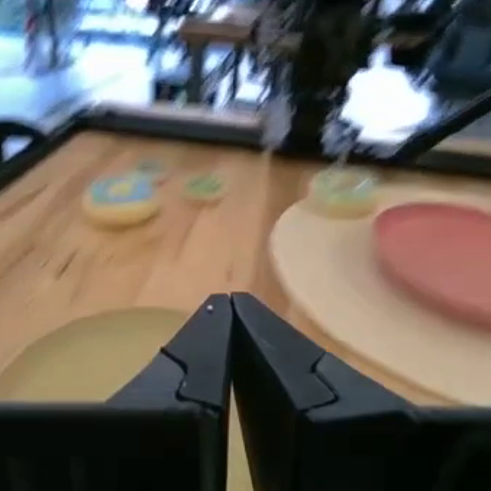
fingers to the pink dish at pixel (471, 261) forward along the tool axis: 13.0 inches
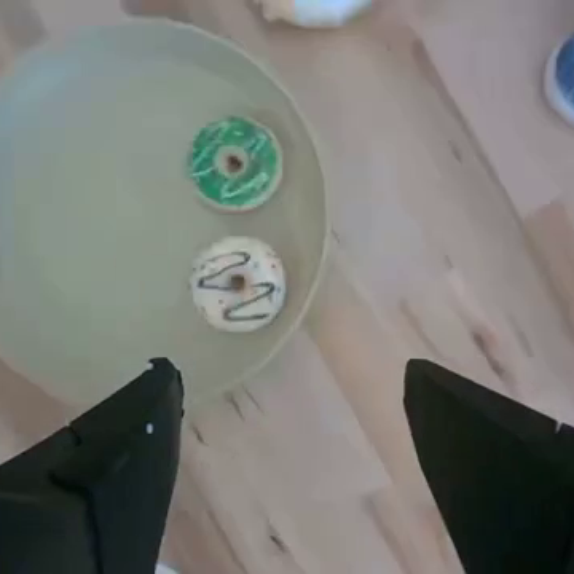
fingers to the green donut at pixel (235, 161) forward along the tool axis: 6.7 inches
